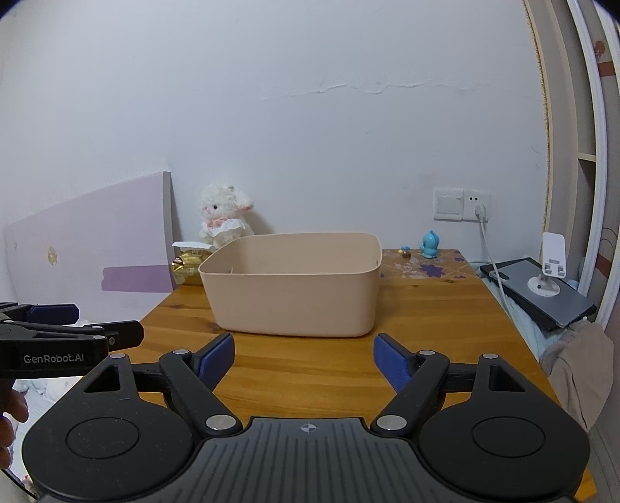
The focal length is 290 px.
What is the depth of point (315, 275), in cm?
39.7
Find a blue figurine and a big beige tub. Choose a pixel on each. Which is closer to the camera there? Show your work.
Blue figurine: pixel (429, 245), depth: about 71.2 cm
Big beige tub: pixel (315, 283), depth: about 40.3 cm
Comparison: 40.3 < 71.2
Answer: big beige tub
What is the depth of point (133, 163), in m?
0.832
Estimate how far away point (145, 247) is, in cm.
84.4
